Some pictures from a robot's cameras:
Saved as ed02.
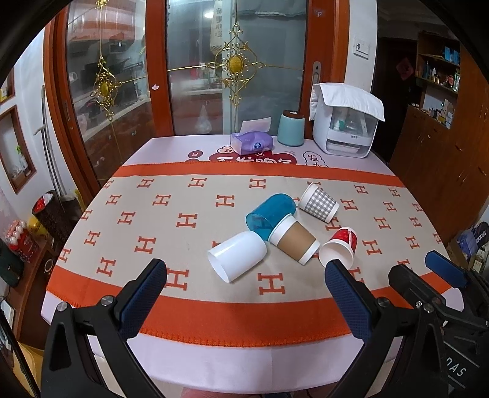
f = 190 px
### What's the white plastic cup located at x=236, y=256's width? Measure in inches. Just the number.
2.5

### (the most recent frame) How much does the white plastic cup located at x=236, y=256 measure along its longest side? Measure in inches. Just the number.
4.1

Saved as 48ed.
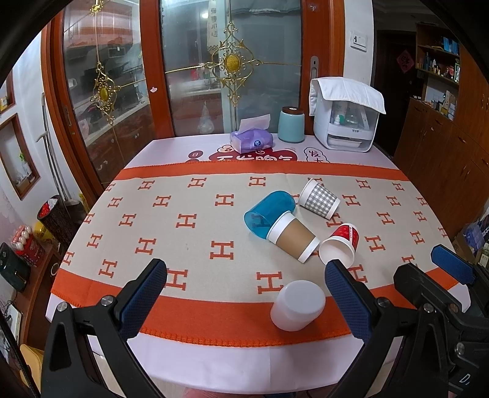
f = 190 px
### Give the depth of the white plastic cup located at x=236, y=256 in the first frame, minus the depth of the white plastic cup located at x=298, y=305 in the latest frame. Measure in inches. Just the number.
4.0

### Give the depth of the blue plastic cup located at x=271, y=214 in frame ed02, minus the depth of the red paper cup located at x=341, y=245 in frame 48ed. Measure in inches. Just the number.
2.8

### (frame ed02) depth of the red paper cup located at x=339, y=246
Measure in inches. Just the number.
12.0

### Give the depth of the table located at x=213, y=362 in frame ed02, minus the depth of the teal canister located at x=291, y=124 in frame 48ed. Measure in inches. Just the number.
-18.0

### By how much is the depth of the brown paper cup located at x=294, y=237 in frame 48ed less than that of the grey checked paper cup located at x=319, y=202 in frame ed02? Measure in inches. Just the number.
3.3

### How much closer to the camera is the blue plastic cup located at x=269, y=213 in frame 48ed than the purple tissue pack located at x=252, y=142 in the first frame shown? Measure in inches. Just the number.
11.3

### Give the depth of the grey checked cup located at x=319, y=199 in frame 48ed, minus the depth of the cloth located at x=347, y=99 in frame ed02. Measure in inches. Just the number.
-5.3

